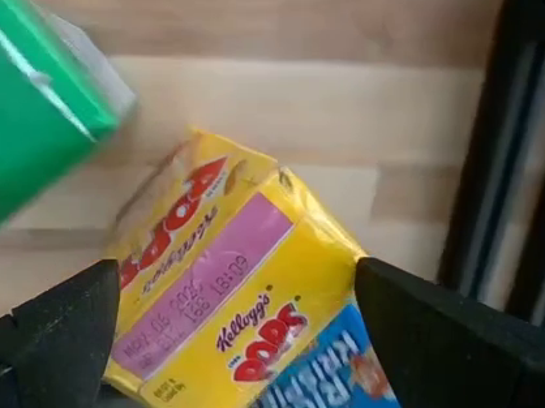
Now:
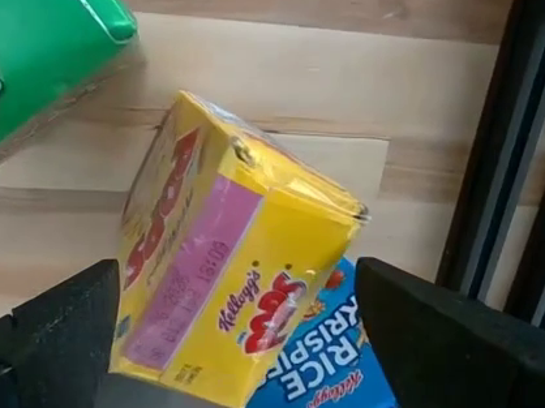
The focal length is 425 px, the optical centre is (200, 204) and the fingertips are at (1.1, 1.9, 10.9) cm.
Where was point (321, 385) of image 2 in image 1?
out of view
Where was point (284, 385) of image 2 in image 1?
out of view
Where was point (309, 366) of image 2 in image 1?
[304, 406]
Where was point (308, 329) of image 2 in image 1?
[301, 365]
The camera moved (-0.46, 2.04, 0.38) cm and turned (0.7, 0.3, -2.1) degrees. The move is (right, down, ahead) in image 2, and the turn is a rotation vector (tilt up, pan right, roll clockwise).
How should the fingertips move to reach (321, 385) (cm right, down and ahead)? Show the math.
Match in image 1: out of view, so can't triangulate
Depth by eye ≈ 14.7 cm
Right of the camera = (x - centre x) × depth / focal length = (321 - 200) × 14.7 / 425 = 4.2 cm
Down from the camera = (y - centre y) × depth / focal length = (385 - 204) × 14.7 / 425 = 6.3 cm
From the fingertips = (right, down, depth) - fingertips = (4.2, 6.3, 14.7) - (1.1, 1.9, 10.9) = (3.1, 4.4, 3.8) cm
If I closed now, would that point be between the fingertips? no
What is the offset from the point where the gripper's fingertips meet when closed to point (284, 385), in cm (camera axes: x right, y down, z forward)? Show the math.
Match in image 1: out of view, so can't triangulate
Depth by eye ≈ 15.4 cm
Right of the camera = (x - centre x) × depth / focal length = (284 - 200) × 15.4 / 425 = 3.0 cm
Down from the camera = (y - centre y) × depth / focal length = (385 - 204) × 15.4 / 425 = 6.6 cm
From the fingertips = (right, down, depth) - fingertips = (3.0, 6.6, 15.4) - (1.1, 1.9, 10.9) = (1.9, 4.7, 4.5) cm
If I closed now, would that point be between the fingertips? no
